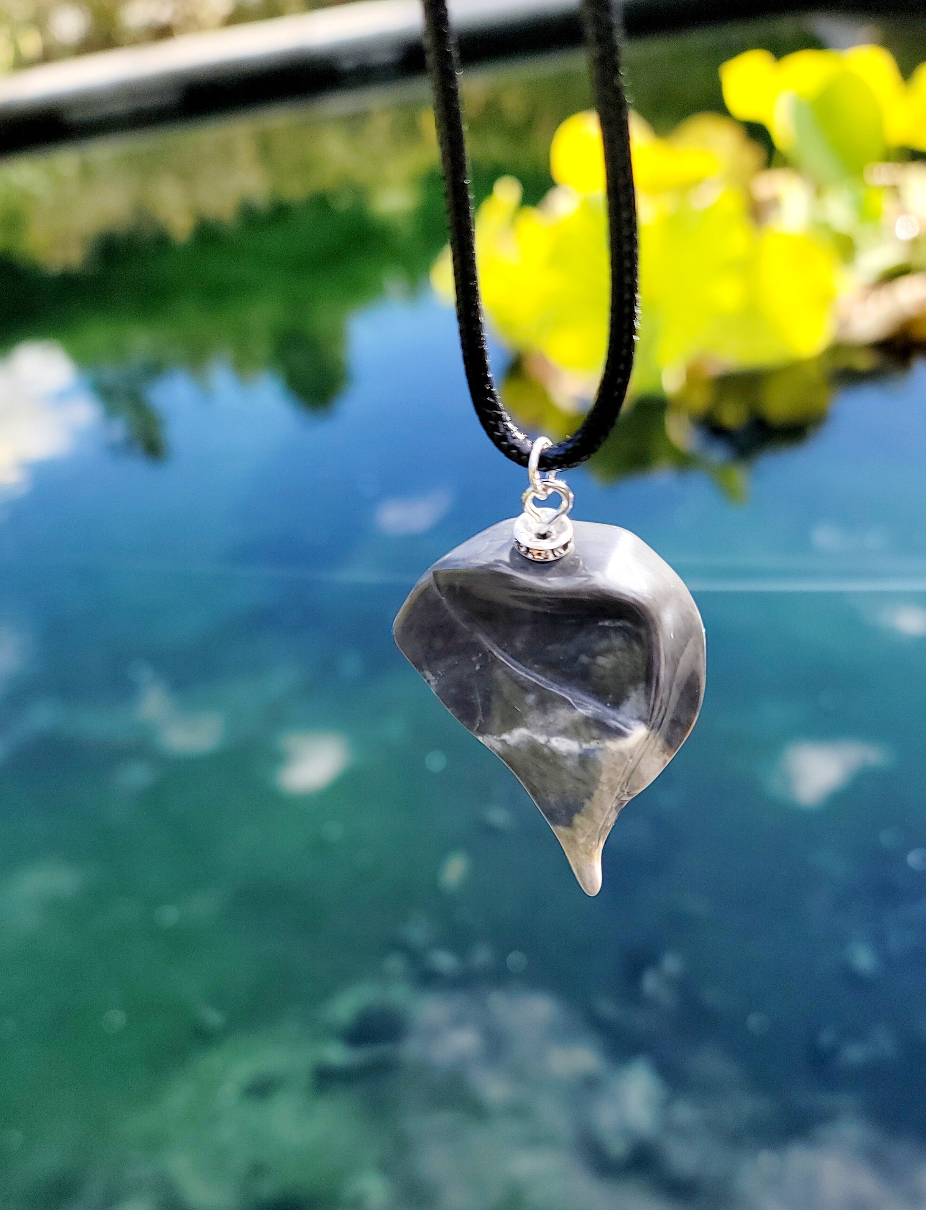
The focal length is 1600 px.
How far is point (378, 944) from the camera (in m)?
0.155
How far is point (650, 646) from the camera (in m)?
0.128
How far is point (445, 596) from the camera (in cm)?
13.2
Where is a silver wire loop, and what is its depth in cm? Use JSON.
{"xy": [544, 522], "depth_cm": 12.9}
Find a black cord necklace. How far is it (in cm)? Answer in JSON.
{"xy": [556, 581], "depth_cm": 12.7}
